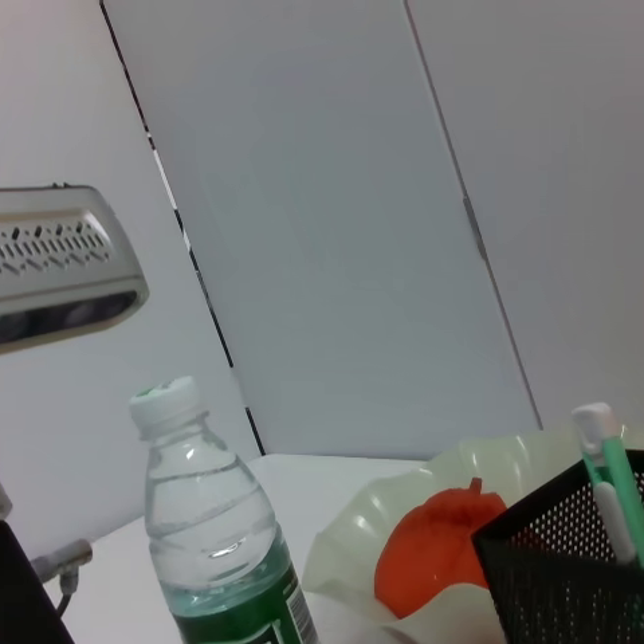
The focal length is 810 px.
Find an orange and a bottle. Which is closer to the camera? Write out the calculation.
Orange: at (435, 550), depth ≈ 39.4 cm
Bottle: at (220, 538), depth ≈ 34.8 cm
Compare the depths: 34.8 < 39.4
Closer: bottle
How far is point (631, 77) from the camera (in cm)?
46.8
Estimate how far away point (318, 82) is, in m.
0.663
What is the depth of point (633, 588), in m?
0.221
